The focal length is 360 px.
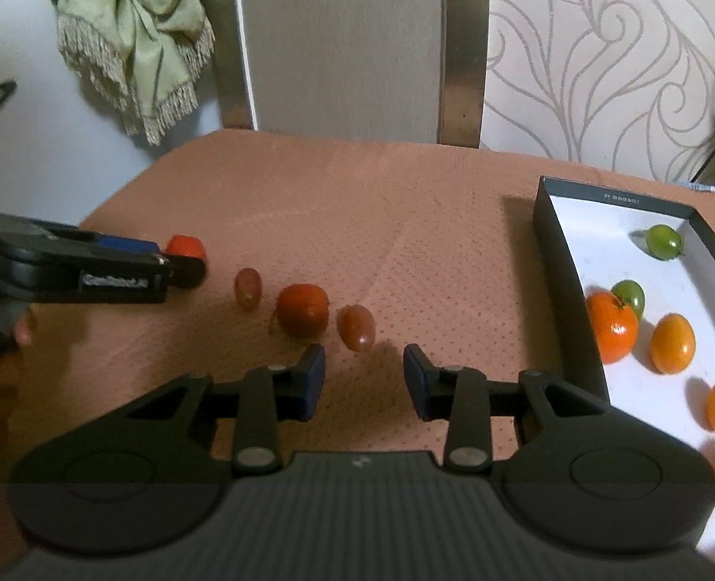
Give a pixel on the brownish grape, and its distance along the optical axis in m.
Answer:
(356, 327), 0.192 m

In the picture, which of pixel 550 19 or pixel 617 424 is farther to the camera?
pixel 550 19

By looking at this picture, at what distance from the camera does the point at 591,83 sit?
371 millimetres

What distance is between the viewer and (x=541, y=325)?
7.85 inches

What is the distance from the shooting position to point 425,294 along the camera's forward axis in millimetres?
224

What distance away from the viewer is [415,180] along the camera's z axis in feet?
1.093

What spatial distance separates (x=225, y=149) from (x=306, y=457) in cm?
45.9

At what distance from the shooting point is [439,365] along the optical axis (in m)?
0.186

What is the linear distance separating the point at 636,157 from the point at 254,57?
0.602m

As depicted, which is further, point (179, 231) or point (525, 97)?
point (525, 97)

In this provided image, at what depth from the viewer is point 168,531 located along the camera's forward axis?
0.122 ft

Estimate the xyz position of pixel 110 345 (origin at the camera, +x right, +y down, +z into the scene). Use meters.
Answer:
(-0.163, 0.039, 0.199)

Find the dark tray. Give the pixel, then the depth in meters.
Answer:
[559,276], 0.198 meters

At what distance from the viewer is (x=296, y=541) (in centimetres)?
4.0

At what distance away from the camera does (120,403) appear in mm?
168

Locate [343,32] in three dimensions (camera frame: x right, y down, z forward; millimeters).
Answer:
(-19, -328, 378)

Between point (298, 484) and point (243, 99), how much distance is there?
1.791 feet

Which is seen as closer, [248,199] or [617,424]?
[617,424]

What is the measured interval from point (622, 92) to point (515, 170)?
0.261 meters
